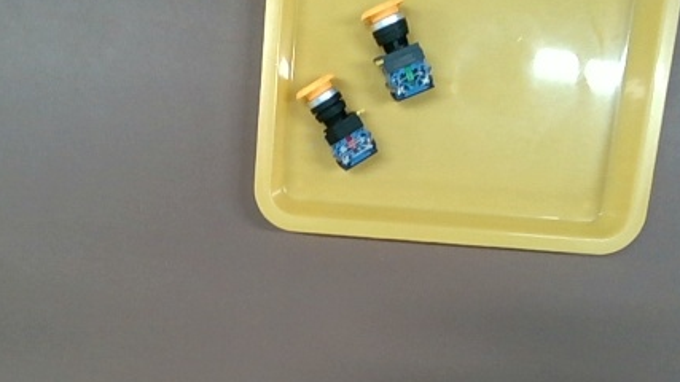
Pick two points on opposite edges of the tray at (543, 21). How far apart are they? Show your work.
Actual size: about 33.7 cm
Opposite edges: (263, 66), (665, 93)
Apparent size = sqrt((665 - 263)^2 + (93 - 66)^2) = 403 px
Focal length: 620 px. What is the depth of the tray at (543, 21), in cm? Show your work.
Depth = focal length * actual size / apparent size = 620 * 33.7 / 403 = 51.8 cm
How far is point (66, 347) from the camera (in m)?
0.589
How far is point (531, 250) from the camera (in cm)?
55.6
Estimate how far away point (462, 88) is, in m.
0.538
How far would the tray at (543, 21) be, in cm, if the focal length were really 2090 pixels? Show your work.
Depth = focal length * actual size / apparent size = 2090 * 33.7 / 403 = 174.8 cm
